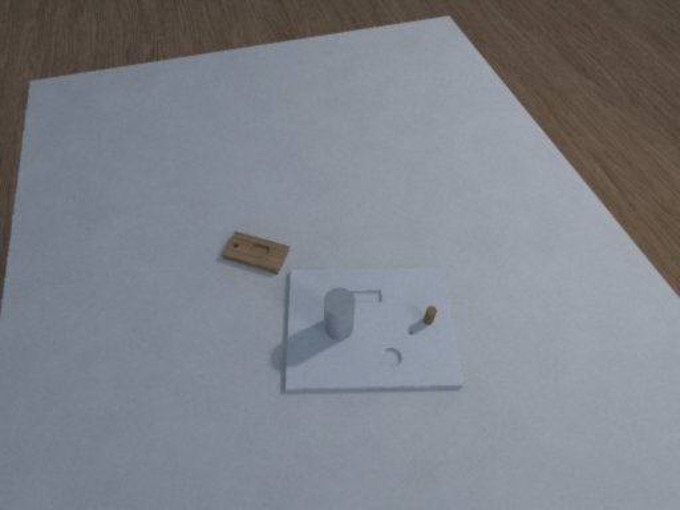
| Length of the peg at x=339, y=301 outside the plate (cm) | 6.7 |
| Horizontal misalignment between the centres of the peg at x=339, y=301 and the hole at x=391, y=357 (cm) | 7.5 |
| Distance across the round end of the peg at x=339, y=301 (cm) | 3.6 |
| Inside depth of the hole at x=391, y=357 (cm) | 0.5 |
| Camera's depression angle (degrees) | 55 |
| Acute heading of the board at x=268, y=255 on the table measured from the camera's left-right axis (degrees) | 18 |
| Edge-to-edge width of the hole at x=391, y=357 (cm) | 2.4 |
